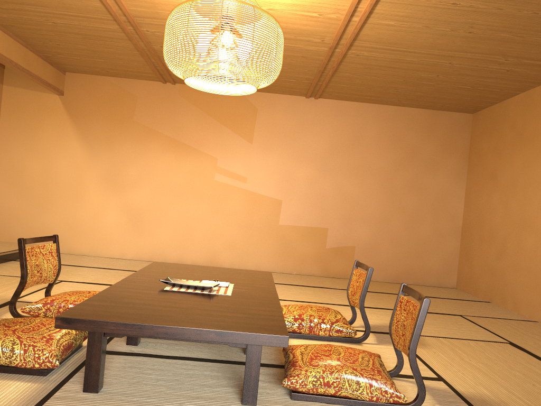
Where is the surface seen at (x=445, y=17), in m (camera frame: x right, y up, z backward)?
(1.36, 1.52, -3.65)

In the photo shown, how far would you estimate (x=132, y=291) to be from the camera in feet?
8.71

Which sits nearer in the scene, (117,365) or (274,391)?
(274,391)

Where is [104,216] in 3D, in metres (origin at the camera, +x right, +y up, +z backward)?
(-2.31, -0.06, -6.51)

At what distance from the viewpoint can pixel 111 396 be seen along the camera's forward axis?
207 centimetres

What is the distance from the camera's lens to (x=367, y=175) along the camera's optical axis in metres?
6.63

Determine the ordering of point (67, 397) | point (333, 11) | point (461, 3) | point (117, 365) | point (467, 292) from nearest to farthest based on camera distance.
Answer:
point (67, 397) → point (117, 365) → point (461, 3) → point (333, 11) → point (467, 292)

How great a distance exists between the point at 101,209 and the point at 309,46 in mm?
3704

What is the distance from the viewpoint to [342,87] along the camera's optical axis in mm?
5930

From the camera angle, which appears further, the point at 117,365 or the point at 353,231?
the point at 353,231

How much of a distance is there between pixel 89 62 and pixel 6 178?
206 centimetres

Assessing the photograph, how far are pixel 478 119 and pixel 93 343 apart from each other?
601 centimetres

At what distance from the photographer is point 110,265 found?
5.82 m

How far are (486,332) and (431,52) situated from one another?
260cm

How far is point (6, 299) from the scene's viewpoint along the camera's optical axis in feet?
11.9

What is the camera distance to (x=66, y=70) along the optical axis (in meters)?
6.35

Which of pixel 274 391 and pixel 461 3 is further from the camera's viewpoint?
pixel 461 3

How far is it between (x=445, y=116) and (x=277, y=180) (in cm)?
256

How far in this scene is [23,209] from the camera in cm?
647

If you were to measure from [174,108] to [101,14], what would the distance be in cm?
232

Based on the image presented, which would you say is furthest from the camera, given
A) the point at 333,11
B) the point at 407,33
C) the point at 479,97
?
the point at 479,97

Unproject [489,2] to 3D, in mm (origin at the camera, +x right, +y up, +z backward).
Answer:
(1559, 1494, -3335)

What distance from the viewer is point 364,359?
2439mm
